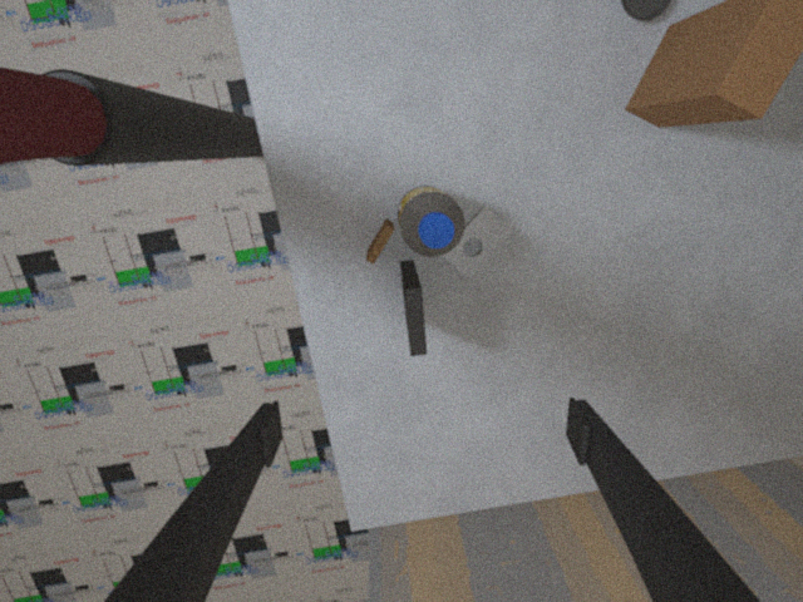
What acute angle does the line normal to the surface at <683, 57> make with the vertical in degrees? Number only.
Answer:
90
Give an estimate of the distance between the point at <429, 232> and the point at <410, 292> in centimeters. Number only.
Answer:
5.6
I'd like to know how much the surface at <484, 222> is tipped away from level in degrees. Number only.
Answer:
0
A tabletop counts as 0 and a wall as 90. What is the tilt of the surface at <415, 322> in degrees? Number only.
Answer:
0
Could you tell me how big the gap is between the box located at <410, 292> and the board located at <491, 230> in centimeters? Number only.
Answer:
3.1
